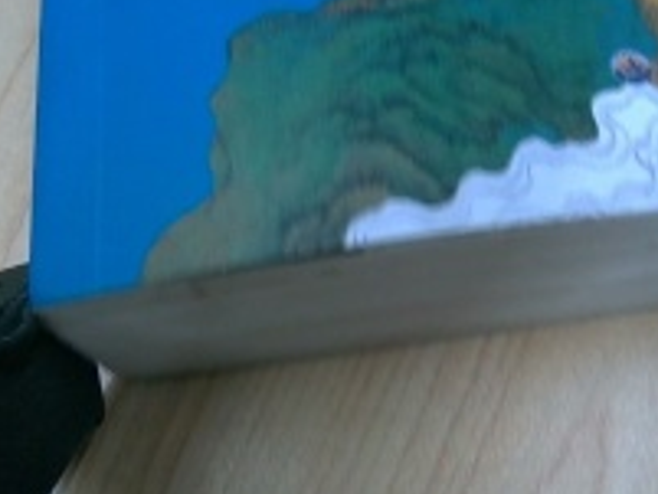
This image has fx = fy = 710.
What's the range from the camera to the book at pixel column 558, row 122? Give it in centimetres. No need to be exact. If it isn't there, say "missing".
8 centimeters.
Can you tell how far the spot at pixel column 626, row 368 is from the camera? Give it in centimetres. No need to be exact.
9 centimeters.
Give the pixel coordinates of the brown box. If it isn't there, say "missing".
missing
